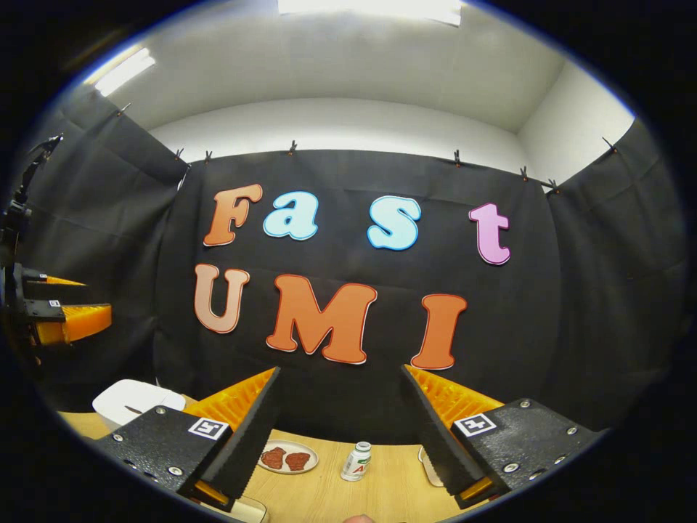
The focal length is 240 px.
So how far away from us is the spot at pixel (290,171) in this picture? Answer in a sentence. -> The depth is 96.5cm.
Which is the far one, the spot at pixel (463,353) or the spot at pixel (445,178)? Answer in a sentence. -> The farther one is the spot at pixel (445,178).
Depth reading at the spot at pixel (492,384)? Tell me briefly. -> About 60.5cm.
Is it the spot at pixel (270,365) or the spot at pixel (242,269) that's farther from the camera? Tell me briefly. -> the spot at pixel (242,269)
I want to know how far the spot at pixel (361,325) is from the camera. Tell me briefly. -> Somewhere near 72.8cm.
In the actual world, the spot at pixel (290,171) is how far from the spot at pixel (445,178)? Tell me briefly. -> approx 70.0cm
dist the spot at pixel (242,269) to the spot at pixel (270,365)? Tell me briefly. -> approx 41.8cm
